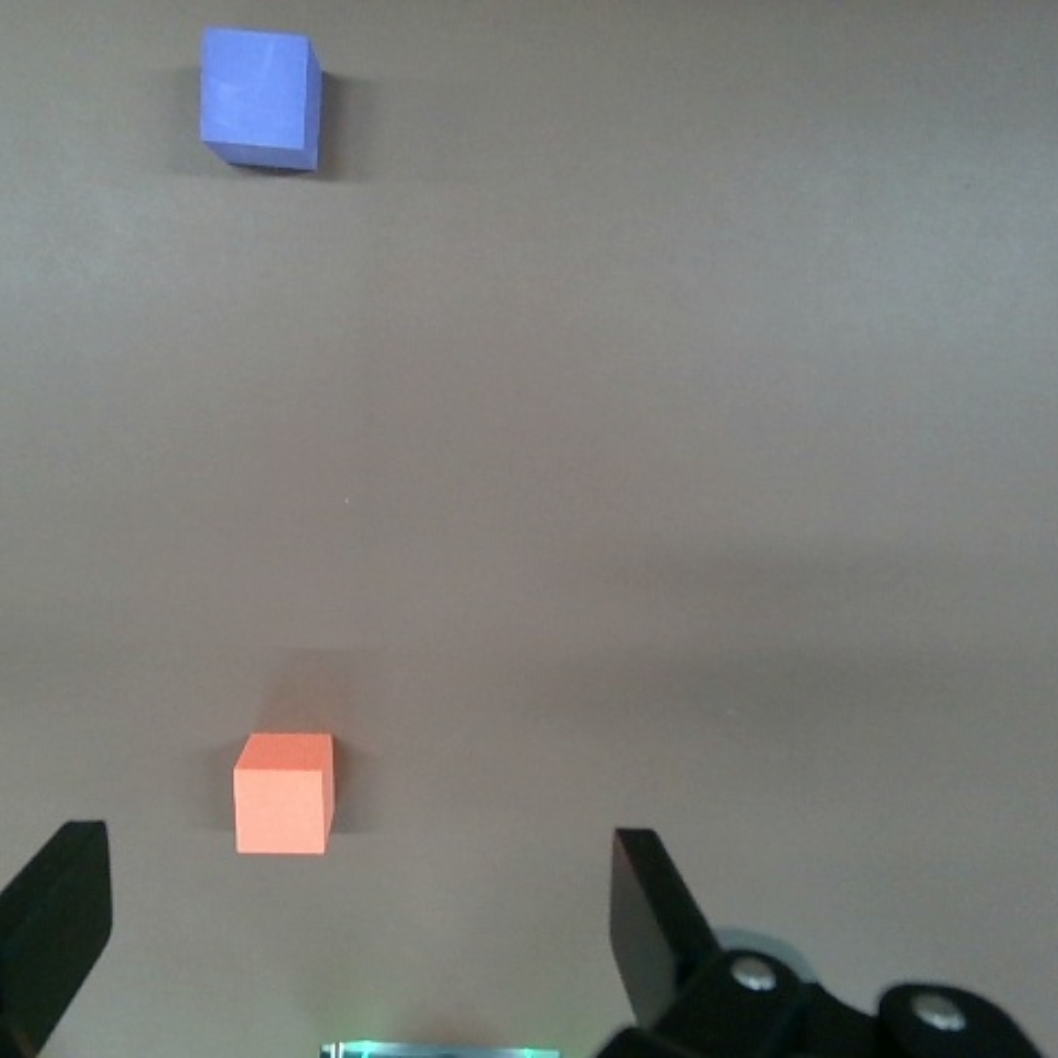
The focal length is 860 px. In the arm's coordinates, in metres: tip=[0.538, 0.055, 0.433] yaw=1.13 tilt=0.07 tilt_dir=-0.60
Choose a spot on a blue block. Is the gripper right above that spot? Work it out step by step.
Blue block: pixel (258, 115)
Going straight down, the gripper lands at: (409, 500)
Gap right in the image ≈ -0.082 m
Gap up in the image ≈ 0.234 m
Image right, in the arm's axes = (cos(yaw), sin(yaw)) = (cos(1.13), sin(1.13)) = (0.427, 0.904)
Image up, in the arm's axes = (-sin(yaw), cos(yaw)) = (-0.904, 0.427)
Move = gap right × image right + gap up × image up = -0.082 × (0.427, 0.904) + 0.234 × (-0.904, 0.427) = (-0.247, 0.026) m
Target = tip + move = (0.538, 0.055) + (-0.247, 0.026) = (0.291, 0.081) m
Distance to move = √((-0.247)² + 0.026²) = 0.248 m
Lined up (within 0.02 m)? 0.248 ≥ 0.02, so no
